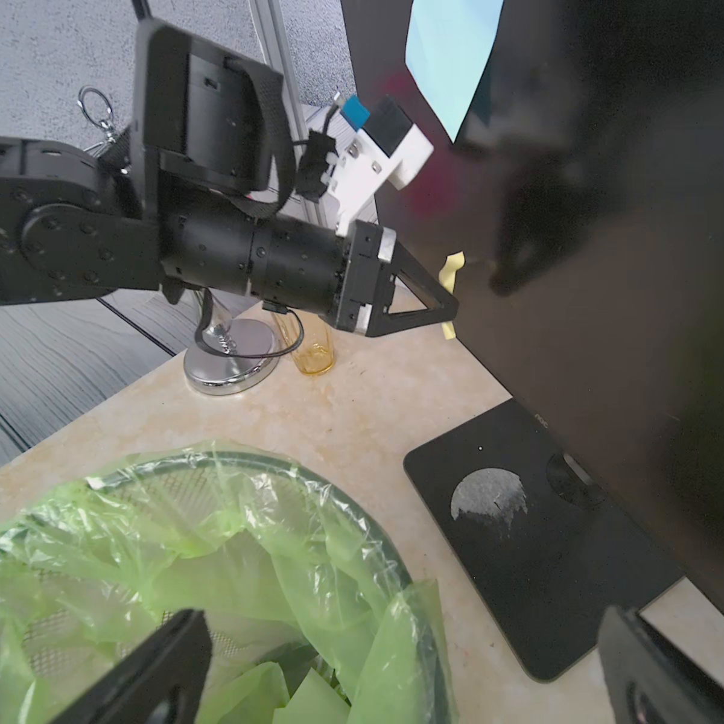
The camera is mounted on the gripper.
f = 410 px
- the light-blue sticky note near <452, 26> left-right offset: 2cm right
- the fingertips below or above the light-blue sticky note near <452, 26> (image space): below
